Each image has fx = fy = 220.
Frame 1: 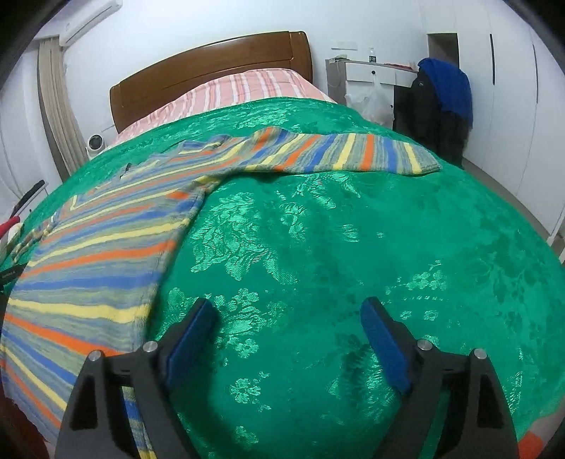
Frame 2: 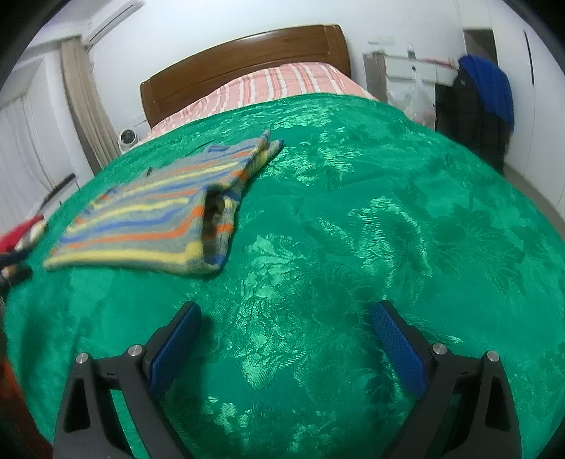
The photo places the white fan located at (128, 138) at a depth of 1.64 m.
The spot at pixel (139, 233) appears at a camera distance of 0.19 m.
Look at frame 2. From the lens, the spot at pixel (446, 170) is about 0.17 m away.
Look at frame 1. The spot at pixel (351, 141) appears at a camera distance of 0.26 m.
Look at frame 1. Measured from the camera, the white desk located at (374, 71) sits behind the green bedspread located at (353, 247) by 0.98 m.
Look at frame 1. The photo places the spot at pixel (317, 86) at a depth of 1.55 m.
